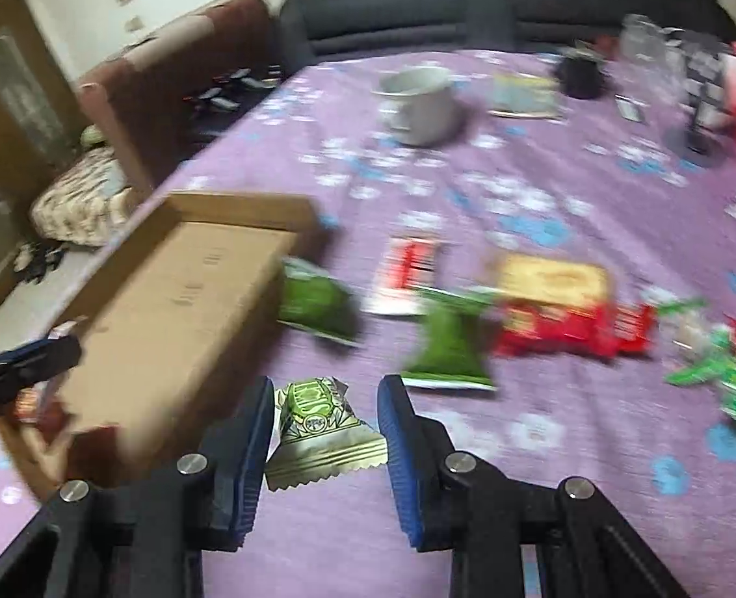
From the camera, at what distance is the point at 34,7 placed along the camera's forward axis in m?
1.705

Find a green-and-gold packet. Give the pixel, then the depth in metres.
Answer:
(322,431), 0.107 metres

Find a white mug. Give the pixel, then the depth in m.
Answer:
(419,106), 0.352 m

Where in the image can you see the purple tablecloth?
(653, 517)

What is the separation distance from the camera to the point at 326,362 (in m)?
0.252

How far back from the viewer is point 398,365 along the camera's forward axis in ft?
0.784

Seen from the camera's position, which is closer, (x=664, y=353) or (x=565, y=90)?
(x=664, y=353)

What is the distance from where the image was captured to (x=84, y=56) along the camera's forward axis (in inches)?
81.98

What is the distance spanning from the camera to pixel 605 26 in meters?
0.927

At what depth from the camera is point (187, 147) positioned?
134.4cm

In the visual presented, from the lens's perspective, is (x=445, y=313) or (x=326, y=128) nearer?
(x=445, y=313)

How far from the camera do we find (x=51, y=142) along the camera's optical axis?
224.9 centimetres

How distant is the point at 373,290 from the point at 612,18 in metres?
1.386

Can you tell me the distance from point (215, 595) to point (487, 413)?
0.180 meters

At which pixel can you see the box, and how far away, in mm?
[172, 301], 321 mm

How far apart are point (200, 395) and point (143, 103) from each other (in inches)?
53.59

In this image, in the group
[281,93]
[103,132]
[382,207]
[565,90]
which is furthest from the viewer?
[103,132]

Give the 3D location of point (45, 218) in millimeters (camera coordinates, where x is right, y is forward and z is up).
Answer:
(-2039, 1898, 498)

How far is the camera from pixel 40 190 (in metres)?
2.270

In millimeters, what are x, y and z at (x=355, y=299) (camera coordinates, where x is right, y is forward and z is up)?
(-8, 280, -1)

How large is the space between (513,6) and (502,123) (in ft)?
3.520
